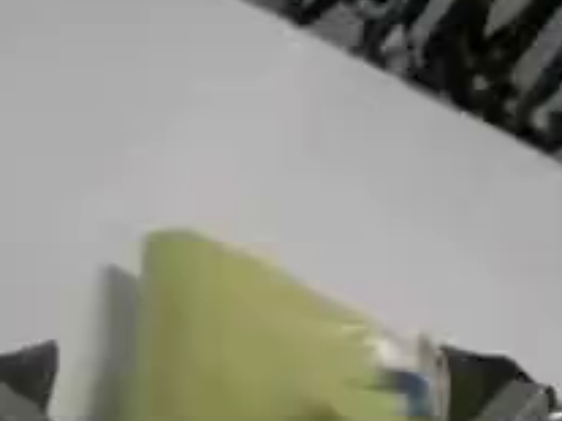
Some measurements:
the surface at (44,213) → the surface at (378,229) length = 18 cm
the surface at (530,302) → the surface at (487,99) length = 91 cm
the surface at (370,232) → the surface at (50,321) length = 20 cm
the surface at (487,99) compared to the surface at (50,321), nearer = The surface at (50,321)
